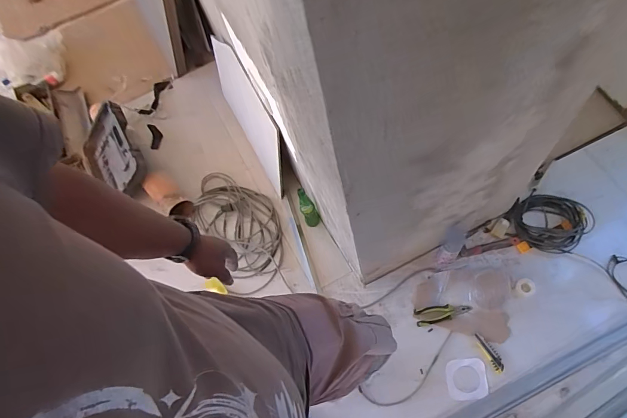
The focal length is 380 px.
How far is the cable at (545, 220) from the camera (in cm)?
143.0
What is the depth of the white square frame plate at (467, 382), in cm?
128.9
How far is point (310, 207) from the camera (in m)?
1.369
